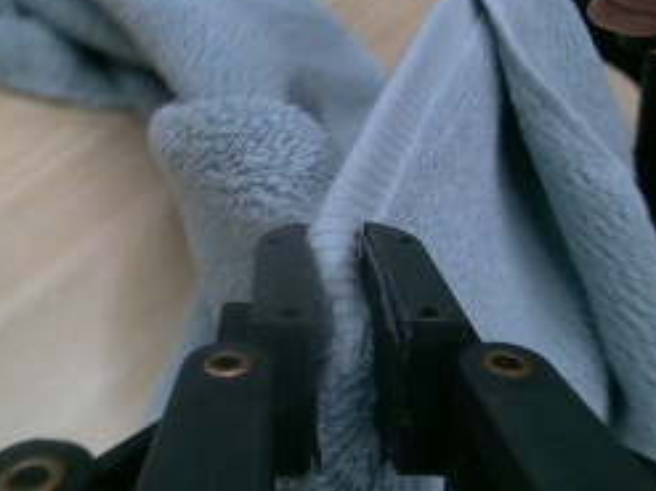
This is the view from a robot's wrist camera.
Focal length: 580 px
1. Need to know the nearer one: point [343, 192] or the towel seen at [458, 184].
point [343, 192]
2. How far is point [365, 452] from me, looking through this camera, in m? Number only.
0.092
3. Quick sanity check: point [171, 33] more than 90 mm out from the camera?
Yep
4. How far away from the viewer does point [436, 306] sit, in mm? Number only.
81
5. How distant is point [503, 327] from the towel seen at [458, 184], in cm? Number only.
4.3
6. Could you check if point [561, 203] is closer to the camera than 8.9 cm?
Nope
